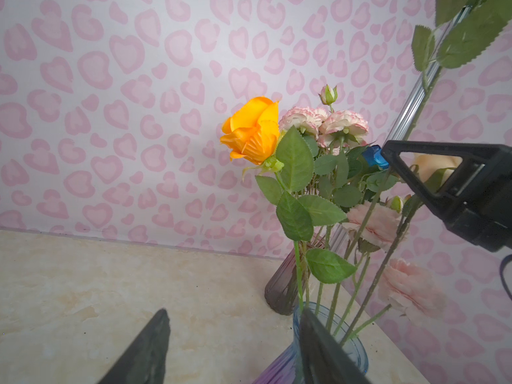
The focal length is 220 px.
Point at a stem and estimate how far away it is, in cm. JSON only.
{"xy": [354, 334], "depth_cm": 30.8}
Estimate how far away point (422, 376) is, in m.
0.599
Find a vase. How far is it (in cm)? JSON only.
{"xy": [281, 378], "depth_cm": 31.2}
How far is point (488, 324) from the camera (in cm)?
56.4
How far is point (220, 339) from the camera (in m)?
0.480
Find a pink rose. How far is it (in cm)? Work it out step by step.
Location: (409, 289)
Endpoints: (399, 310), (428, 271)
Span in the image = sqrt((428 - 399)^2 + (310 - 271)^2) = 49 px
Actual span: about 5.8 cm
Distance = focal length * actual span / span in the image = 220 * 5.8 / 49 = 26.0 cm
